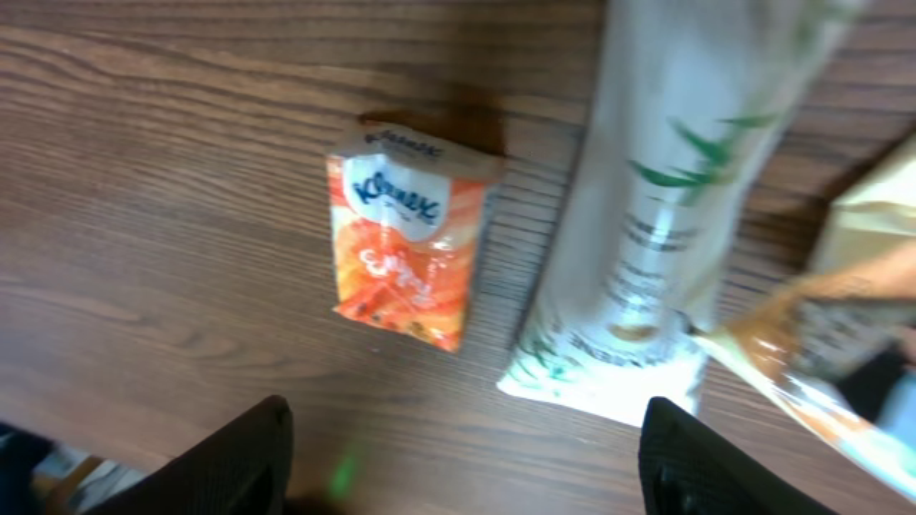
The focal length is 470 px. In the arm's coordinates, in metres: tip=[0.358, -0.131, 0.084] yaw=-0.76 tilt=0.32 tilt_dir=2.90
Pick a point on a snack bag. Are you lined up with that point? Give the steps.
Snack bag: pixel (411, 180)
Spot straight below the gripper: (527, 217)
Offset right in the picture ≈ -0.032 m
Offset up in the picture ≈ 0.022 m
Picture right, in the arm's axes = (cos(yaw), sin(yaw)) = (cos(-0.76), sin(-0.76)) = (0.725, -0.689)
Picture up, in the arm's axes = (-sin(yaw), cos(yaw)) = (0.689, 0.725)
Move = offset right × picture right + offset up × picture up = -0.032 × (0.725, -0.689) + 0.022 × (0.689, 0.725) = (-0.008, 0.038) m
New position = tip + move = (0.358, -0.131) + (-0.008, 0.038) = (0.350, -0.093) m
Distance to move = √((-0.008)² + 0.038²) = 0.039 m
Lined up (within 0.02 m)? 0.039 ≥ 0.02, so no
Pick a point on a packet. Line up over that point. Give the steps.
Packet: pixel (697, 108)
Spot straight below the gripper: (527, 217)
Offset right in the picture ≈ 0.035 m
Offset up in the picture ≈ 0.056 m
Picture right, in the arm's axes = (cos(yaw), sin(yaw)) = (cos(-0.76), sin(-0.76)) = (0.725, -0.689)
Picture up, in the arm's axes = (-sin(yaw), cos(yaw)) = (0.689, 0.725)
Move = offset right × picture right + offset up × picture up = 0.035 × (0.725, -0.689) + 0.056 × (0.689, 0.725) = (0.064, 0.016) m
New position = tip + move = (0.358, -0.131) + (0.064, 0.016) = (0.422, -0.115) m
Distance to move = √(0.064² + 0.016²) = 0.066 m
Lined up before moving (within 0.02 m)? 0.066 ≥ 0.02, so no
